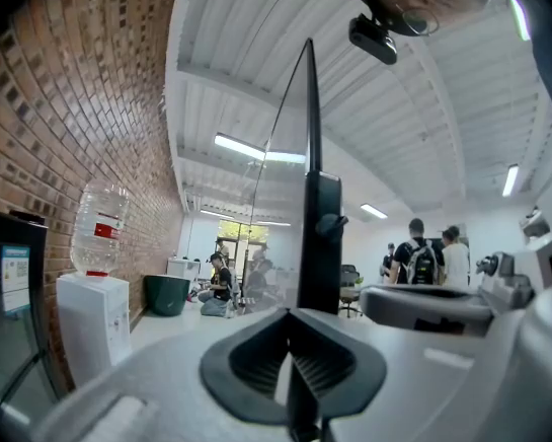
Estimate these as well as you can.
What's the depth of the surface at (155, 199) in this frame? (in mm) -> About 1640 mm.
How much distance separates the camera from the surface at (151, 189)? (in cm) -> 142.9 cm.
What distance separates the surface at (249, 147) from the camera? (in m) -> 1.704 m.
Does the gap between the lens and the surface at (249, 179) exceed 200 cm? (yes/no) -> yes
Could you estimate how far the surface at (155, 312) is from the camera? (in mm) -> 1490 mm or so.
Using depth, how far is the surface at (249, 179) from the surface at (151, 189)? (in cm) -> It comes to 172.9 cm.
